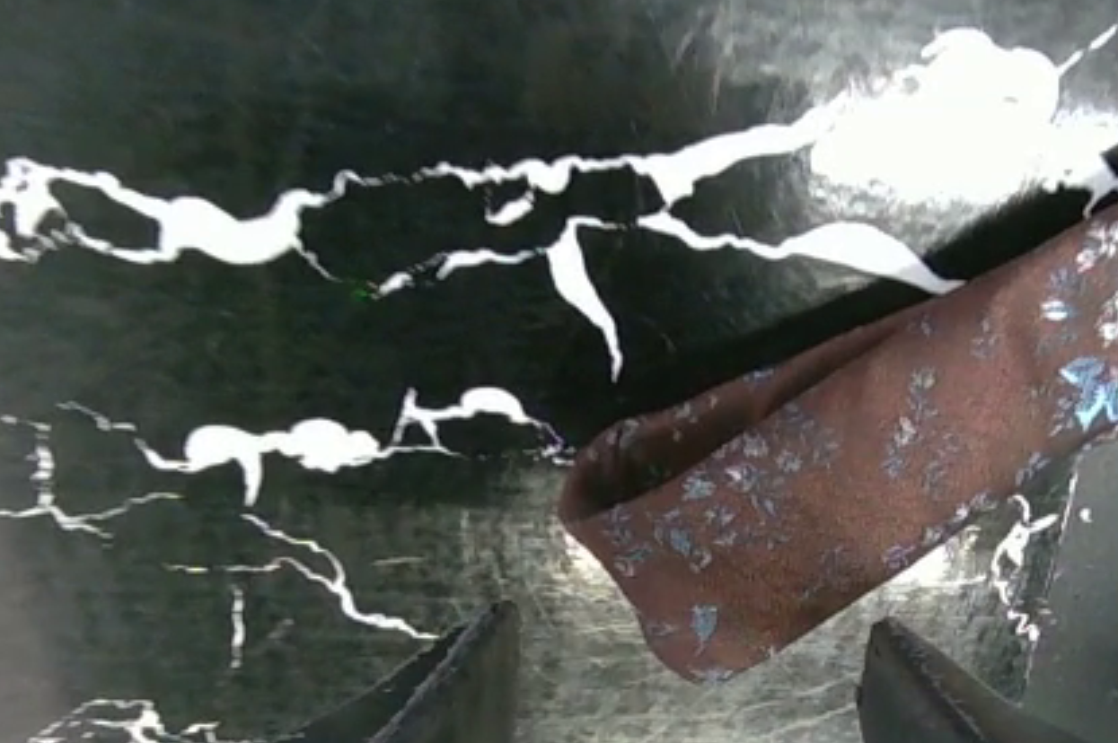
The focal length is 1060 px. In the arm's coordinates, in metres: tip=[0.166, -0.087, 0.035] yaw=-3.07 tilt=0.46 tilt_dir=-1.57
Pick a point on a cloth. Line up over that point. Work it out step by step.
Cloth: at (747, 510)
Going straight down, the gripper lands at: (682, 644)
Gap right in the image: about 0.010 m
Gap up in the image: about 0.021 m
Image right, in the arm's axes = (cos(yaw), sin(yaw)) = (cos(-3.07), sin(-3.07)) = (-0.997, -0.072)
Image up, in the arm's axes = (-sin(yaw), cos(yaw)) = (0.072, -0.997)
Move = gap right * image right + gap up * image up = 0.010 * (-0.997, -0.072) + 0.021 * (0.072, -0.997) = (-0.008, -0.022) m
Target = tip + move = (0.166, -0.087) + (-0.008, -0.022) = (0.158, -0.109) m
Length of the move = sqrt((-0.008)^2 + (-0.022)^2) = 0.023 m
Lined up before moving (within 0.02 m)? 0.023 >= 0.02, so no
